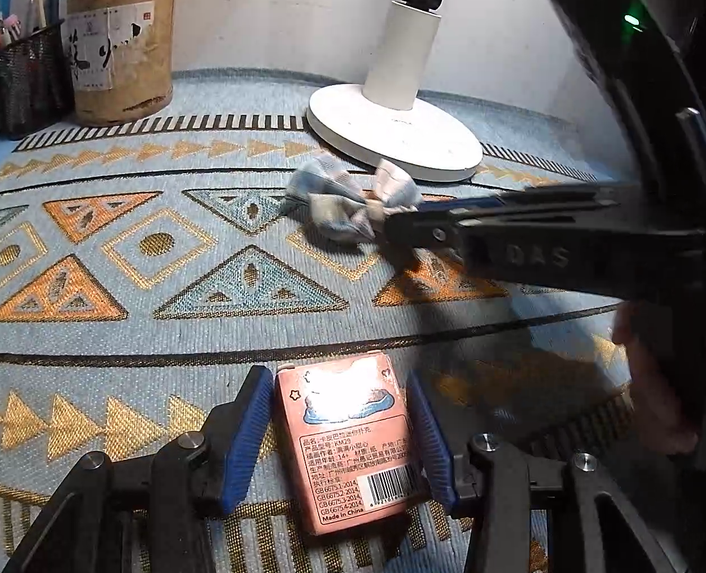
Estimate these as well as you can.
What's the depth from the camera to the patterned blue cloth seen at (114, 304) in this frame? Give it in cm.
12.9

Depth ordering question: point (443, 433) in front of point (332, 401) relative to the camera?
yes

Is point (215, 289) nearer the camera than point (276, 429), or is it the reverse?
point (276, 429)

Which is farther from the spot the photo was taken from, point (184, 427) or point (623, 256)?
point (184, 427)

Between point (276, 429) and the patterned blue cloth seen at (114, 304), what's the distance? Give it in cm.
9.1

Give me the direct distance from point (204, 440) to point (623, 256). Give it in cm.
11.8

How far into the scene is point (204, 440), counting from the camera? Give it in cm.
7.6

